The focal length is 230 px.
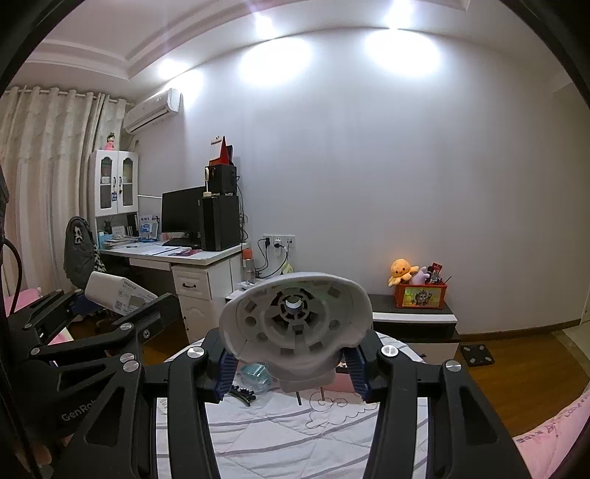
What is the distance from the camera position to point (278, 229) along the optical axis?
1592 mm

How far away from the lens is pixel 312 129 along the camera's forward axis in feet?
4.537

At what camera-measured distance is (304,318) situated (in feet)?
0.278

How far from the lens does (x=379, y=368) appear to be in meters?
0.070

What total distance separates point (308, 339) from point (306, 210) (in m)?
1.463

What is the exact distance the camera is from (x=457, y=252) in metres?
1.234

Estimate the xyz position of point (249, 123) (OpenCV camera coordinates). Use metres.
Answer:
(-0.309, -0.975, 1.508)

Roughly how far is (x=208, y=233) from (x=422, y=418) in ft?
4.671

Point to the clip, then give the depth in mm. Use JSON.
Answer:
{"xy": [242, 392], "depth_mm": 326}

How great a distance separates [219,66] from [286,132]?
1.051 metres

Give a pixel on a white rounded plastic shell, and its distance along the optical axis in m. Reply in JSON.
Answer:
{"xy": [295, 317], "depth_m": 0.085}

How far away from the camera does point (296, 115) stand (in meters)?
1.395

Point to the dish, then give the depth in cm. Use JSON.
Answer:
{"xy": [256, 374], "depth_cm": 33.5}

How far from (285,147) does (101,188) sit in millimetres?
1818

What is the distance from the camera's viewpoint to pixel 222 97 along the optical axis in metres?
1.528

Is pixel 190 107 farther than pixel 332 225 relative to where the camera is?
Yes

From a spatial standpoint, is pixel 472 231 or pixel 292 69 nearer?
pixel 472 231

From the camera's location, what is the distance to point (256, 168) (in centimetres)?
155.3

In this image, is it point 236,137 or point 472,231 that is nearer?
point 472,231

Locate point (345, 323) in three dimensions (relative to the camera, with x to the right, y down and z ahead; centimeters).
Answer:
(2.1, 2.6, 8.1)
